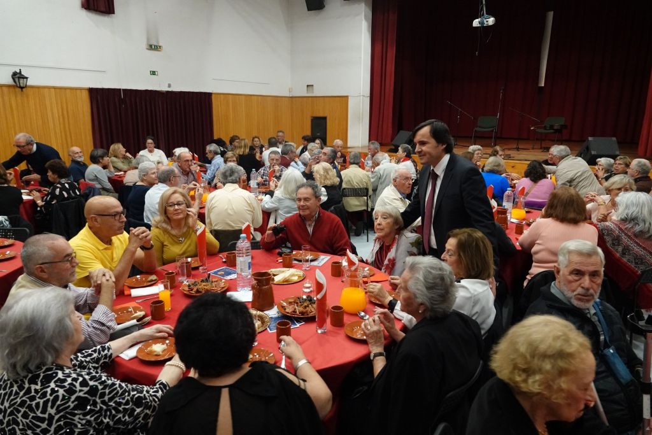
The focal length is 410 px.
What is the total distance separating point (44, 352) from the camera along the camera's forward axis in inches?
58.2

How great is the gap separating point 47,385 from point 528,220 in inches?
179

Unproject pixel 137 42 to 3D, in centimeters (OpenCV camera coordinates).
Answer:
(-472, -437, 1025)

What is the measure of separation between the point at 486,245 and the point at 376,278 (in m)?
0.86

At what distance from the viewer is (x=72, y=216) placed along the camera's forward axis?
509 cm

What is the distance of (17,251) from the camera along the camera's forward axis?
3.59 m

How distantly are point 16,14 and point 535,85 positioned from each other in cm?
1399

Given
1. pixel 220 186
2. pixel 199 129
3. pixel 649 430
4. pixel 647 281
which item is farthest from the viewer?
pixel 199 129

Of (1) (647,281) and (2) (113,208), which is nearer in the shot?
(2) (113,208)

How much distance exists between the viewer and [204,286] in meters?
2.70

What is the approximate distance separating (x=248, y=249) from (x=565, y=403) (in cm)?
204

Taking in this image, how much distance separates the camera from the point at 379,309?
2.51 m

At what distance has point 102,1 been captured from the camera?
368 inches

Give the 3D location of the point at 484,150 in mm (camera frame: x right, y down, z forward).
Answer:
(4704, -1980, 12148)

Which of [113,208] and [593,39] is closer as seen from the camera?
[113,208]

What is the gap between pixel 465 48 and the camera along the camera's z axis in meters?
14.1

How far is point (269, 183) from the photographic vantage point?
721 centimetres

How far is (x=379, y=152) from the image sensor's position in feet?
27.9

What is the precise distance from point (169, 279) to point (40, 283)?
2.30ft

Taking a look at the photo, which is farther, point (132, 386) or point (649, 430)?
point (649, 430)

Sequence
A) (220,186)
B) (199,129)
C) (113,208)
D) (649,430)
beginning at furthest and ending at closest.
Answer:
(199,129), (220,186), (113,208), (649,430)

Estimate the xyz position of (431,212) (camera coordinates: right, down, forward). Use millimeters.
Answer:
(816, -39, 3178)

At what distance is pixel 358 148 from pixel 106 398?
1240cm
